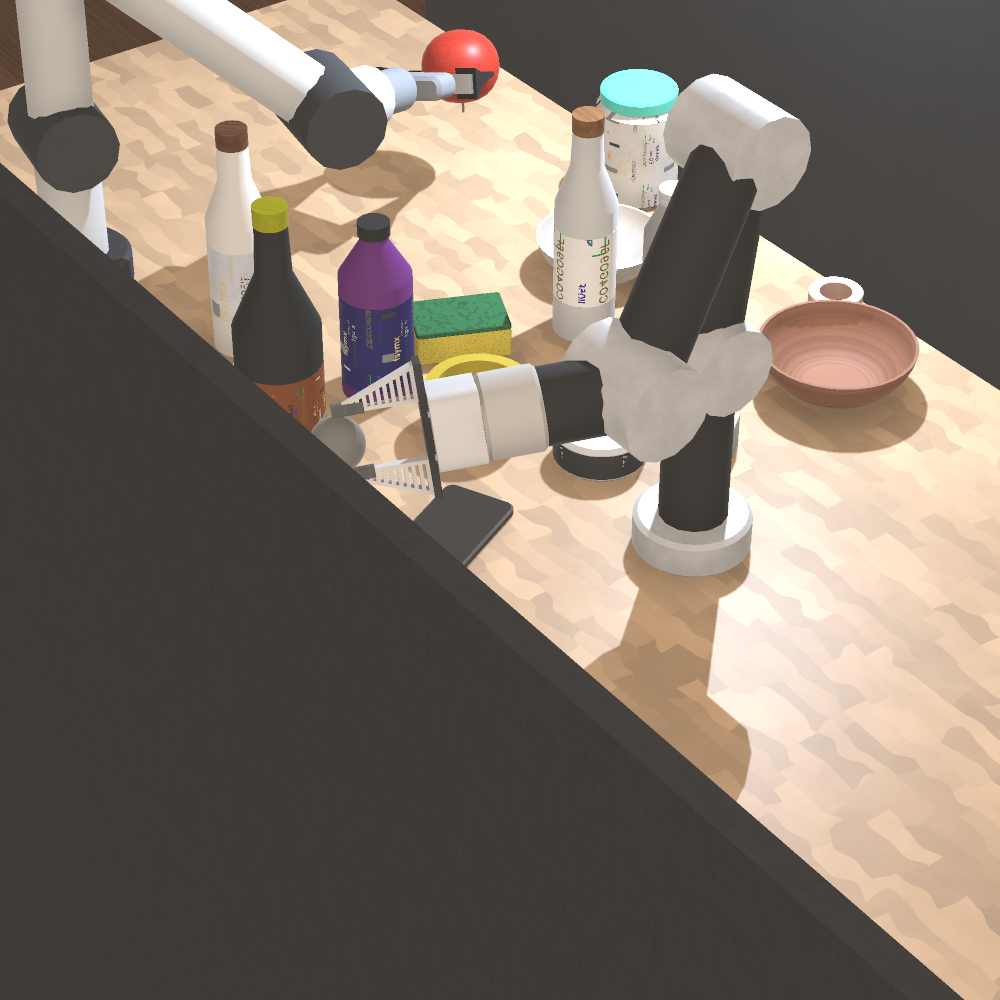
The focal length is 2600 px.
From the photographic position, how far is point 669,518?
2.200 m

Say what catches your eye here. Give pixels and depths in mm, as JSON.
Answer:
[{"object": "ball", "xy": [342, 438], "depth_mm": 1903}, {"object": "bottle", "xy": [584, 232], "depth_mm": 2413}]

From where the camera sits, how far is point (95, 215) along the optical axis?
8.233ft

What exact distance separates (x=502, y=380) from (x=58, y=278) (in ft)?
1.199

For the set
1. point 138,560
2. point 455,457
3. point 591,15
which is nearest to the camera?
point 138,560

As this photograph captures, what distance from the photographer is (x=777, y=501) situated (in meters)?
2.288

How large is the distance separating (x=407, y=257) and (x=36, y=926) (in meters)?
0.764

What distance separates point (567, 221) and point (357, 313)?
22.3 centimetres

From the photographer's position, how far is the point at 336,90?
2.386 meters

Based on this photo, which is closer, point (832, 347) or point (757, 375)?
point (757, 375)

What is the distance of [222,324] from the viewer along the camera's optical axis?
2450 mm

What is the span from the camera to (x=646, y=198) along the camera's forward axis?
266.9 cm

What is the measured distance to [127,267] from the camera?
2.547 meters

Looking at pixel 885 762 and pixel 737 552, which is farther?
pixel 737 552

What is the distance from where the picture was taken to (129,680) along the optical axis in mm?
1863

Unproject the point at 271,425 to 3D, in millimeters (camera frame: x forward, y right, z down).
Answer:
(1515, -133, -43)

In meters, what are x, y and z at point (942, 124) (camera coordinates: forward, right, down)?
(2.509, 0.428, -0.363)

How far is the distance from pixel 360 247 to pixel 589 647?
44.6 cm
